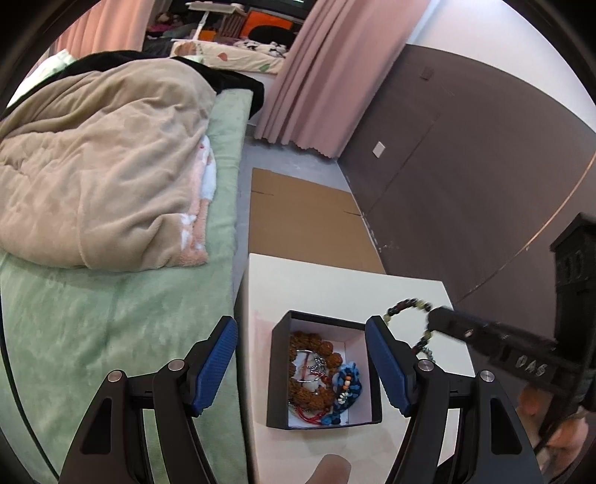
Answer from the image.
**Question:** Tell me how far into the scene the black box near (x=324, y=375) sits, measured from the camera. Report lengths in cm. Number only.
**Answer:** 23.6

**Question:** Tell me how far into the scene the point at (x=180, y=128) sits, measured from the camera. Report lengths in cm. Number only.
**Answer:** 37.1

**Question:** Tell me how far into the scene the point at (x=170, y=102) sits, measured from the camera. Report lengths in cm. Number only.
**Answer:** 34.8

**Question:** Tell me how far into the scene the point at (x=463, y=399) sits, measured from the camera. Report lengths in cm. Number only.
**Answer:** 5.6

**Question:** Tell me how far into the scene the point at (x=293, y=223) sits, measured from the camera. Report lengths in cm. Number only.
**Answer:** 110.8

**Question:** Tell me how far into the scene the point at (x=334, y=359) sits, measured from the camera. Report lengths in cm. Number only.
**Answer:** 25.1

**Question:** Please report the distance between the lens and the point at (x=159, y=177). Report lengths in cm. Number only.
**Answer:** 28.2

